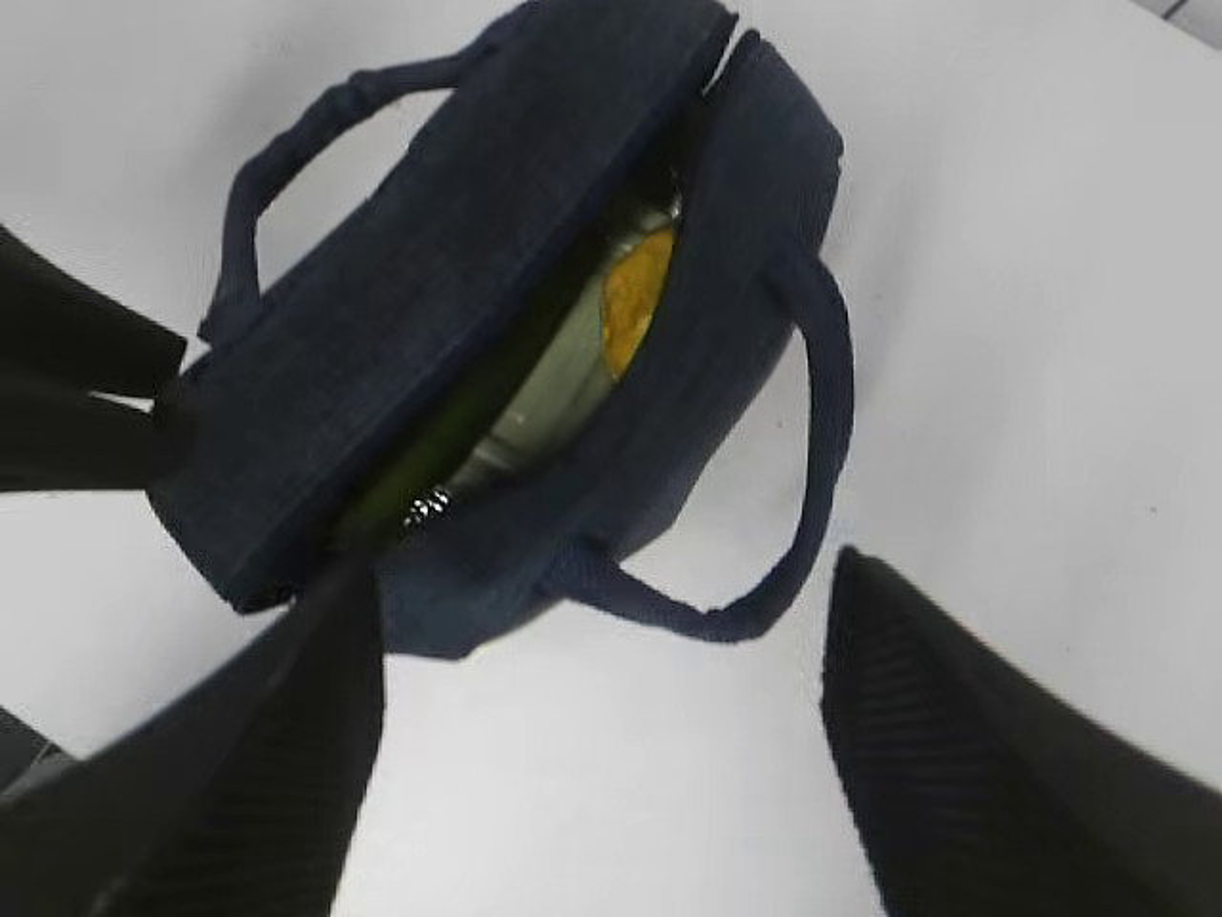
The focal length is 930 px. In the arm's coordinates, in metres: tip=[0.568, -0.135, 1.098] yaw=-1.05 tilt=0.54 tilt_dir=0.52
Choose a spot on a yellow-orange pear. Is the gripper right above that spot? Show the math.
Yellow-orange pear: at (634, 304)
Where the gripper would land: (596, 557)
Offset right in the picture: about 0.010 m
Offset up in the picture: about 0.072 m
Picture right, in the arm's axes = (cos(yaw), sin(yaw)) = (cos(-1.05), sin(-1.05)) = (0.498, -0.867)
Picture up, in the arm's axes = (-sin(yaw), cos(yaw)) = (0.867, 0.498)
Move = offset right * picture right + offset up * picture up = 0.010 * (0.498, -0.867) + 0.072 * (0.867, 0.498) = (0.067, 0.027) m
Target = tip + move = (0.568, -0.135) + (0.067, 0.027) = (0.635, -0.108) m
Distance to move = sqrt(0.067^2 + 0.027^2) = 0.072 m
Lined up (within 0.02 m)? 0.072 >= 0.02, so no
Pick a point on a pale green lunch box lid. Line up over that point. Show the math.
Pale green lunch box lid: at (545, 411)
Where the gripper would land: (596, 557)
Offset right in the picture: about -0.013 m
Offset up in the picture: about 0.043 m
Picture right, in the arm's axes = (cos(yaw), sin(yaw)) = (cos(-1.05), sin(-1.05)) = (0.498, -0.867)
Picture up, in the arm's axes = (-sin(yaw), cos(yaw)) = (0.867, 0.498)
Move = offset right * picture right + offset up * picture up = -0.013 * (0.498, -0.867) + 0.043 * (0.867, 0.498) = (0.031, 0.033) m
Target = tip + move = (0.568, -0.135) + (0.031, 0.033) = (0.599, -0.102) m
Distance to move = sqrt(0.031^2 + 0.033^2) = 0.045 m
Lined up to begin with (within 0.02 m)? 0.045 >= 0.02, so no
